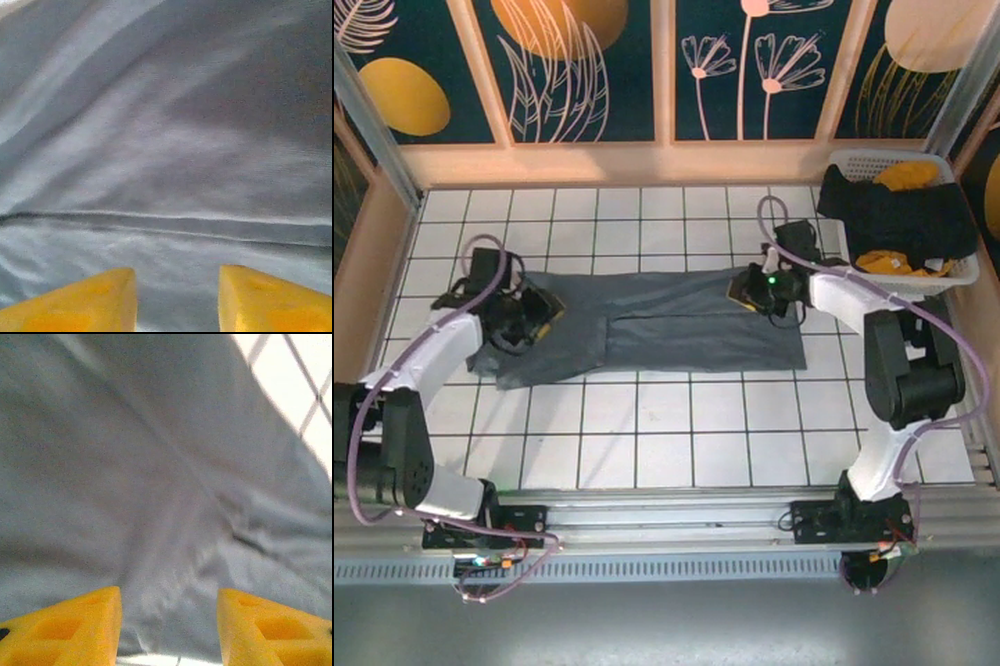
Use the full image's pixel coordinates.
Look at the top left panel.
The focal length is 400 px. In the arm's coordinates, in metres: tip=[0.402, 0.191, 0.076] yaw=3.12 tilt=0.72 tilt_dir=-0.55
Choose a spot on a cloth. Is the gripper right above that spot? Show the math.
Cloth: pixel (250, 125)
Spot straight below the gripper: (281, 217)
Gap right in the image ~ -0.012 m
Gap up in the image ~ 0.033 m
Image right, in the arm's axes = (cos(yaw), sin(yaw)) = (cos(3.12), sin(3.12)) = (-1.000, 0.022)
Image up, in the arm's axes = (-sin(yaw), cos(yaw)) = (-0.022, -1.000)
Move = gap right * image right + gap up * image up = -0.012 * (-1.000, 0.022) + 0.033 * (-0.022, -1.000) = (0.011, -0.033) m
Goal = tip + move = (0.402, 0.191) + (0.011, -0.033) = (0.413, 0.158) m
Distance to move = sqrt(0.011**2 + (-0.033)**2) = 0.035 m
Lined up (within 0.02 m)? 0.035 >= 0.02, so no
